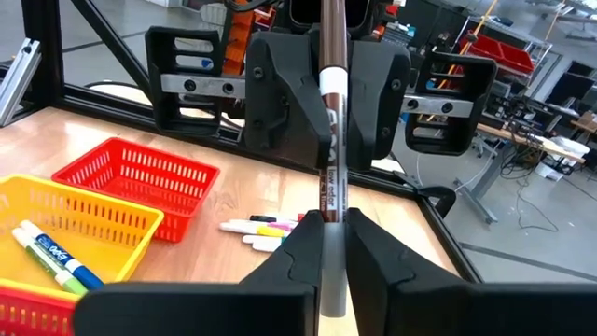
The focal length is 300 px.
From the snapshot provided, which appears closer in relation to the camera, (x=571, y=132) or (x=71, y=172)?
(x=71, y=172)

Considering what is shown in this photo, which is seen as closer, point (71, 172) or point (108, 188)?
point (71, 172)

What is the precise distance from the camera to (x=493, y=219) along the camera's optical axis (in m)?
2.478

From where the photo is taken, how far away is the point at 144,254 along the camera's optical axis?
309 millimetres

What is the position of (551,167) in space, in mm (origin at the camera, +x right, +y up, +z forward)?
(2981, 28, 3553)

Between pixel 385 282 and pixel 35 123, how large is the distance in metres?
0.586

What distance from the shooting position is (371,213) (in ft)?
1.744

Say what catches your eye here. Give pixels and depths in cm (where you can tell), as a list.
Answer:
- dark brown marker [332,177]: 10.3 cm
- white band [332,83]

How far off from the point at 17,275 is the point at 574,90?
5.965 metres

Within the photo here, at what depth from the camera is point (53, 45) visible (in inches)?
18.27

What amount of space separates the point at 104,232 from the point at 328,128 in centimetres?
30.9

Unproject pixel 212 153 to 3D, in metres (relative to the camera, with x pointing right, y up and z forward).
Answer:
(-0.160, 0.029, 0.538)

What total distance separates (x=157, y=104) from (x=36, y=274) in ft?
0.763

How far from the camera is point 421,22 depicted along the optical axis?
4.117 m

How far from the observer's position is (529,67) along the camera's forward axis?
3.963 m

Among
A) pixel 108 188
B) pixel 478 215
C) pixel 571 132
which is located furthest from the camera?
pixel 571 132

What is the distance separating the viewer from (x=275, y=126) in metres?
0.138

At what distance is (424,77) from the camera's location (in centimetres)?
16.4
